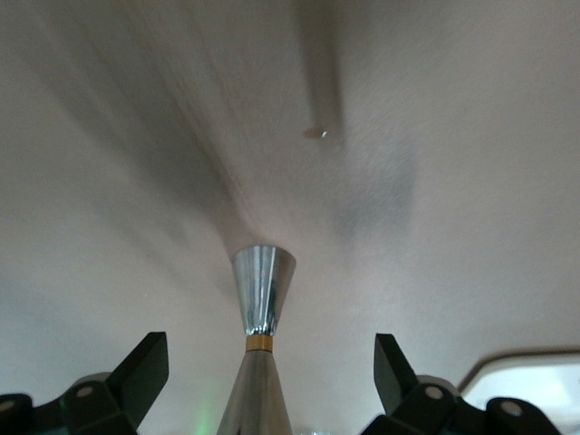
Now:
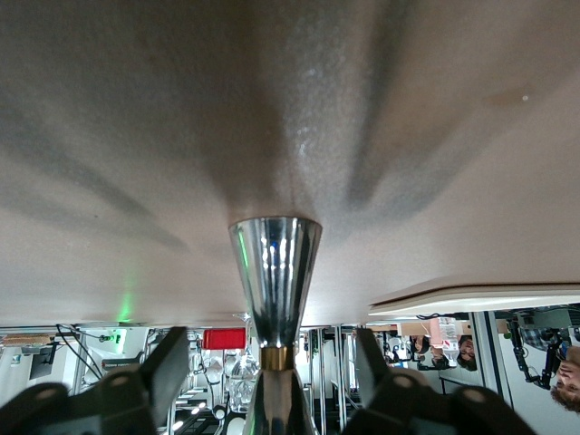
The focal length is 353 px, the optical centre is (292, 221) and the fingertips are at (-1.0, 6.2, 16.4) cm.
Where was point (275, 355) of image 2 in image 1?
[255, 340]
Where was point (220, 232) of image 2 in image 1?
[229, 269]
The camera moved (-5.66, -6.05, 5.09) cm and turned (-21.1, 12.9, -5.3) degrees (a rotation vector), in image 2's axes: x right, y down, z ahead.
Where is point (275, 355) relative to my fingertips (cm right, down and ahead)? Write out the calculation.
In image 1: (255, 340)
Lens distortion: small
Corrected for the turn = (255, 340) rotated by (21.1, -12.9, 5.3) degrees = (170, 200)
Disparity in y = 200 - 355 = -155 px
Pixels from centre = 200 - 221 = -21 px
Depth = (focal length × move down - pixels from centre × move ahead) / disparity = (353 × (-6.05) - (-21) × 5.09) / (-155) = (-2135.65 - (-106.89)) / (-155) = -2028.76 / (-155) = 13.1 cm
Right of the camera = (x - centre x) × depth / focal length = (275 - 292) × 13.1 / 353 = -0.6 cm
Down from the camera = (y - centre y) × depth / focal length = (355 - 221) × 13.1 / 353 = 5.0 cm
Offset = (right, down, depth) - fingertips = (-0.6, 5.0, 13.1) - (-1.0, 6.2, 16.4) = (0.4, -1.2, -3.3) cm
Between the fingers? maybe
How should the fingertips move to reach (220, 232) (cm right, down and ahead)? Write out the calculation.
In image 1: (229, 269)
Lens distortion: small
Corrected for the turn = (229, 269) rotated by (21.1, -12.9, 5.3) degrees = (140, 125)
Disparity in y = 125 - 232 = -107 px
Pixels from centre = 125 - 221 = -96 px
Depth = (focal length × move down - pixels from centre × move ahead) / disparity = (353 × (-6.05) - (-96) × 5.09) / (-107) = (-2135.65 - (-488.64)) / (-107) = -1647.01 / (-107) = 15.4 cm
Right of the camera = (x - centre x) × depth / focal length = (220 - 292) × 15.4 / 353 = -3.1 cm
Down from the camera = (y - centre y) × depth / focal length = (232 - 221) × 15.4 / 353 = 0.5 cm
Offset = (right, down, depth) - fingertips = (-3.1, 0.5, 15.4) - (-1.0, 6.2, 16.4) = (-2.1, -5.7, -1.0) cm
Between the fingers? no
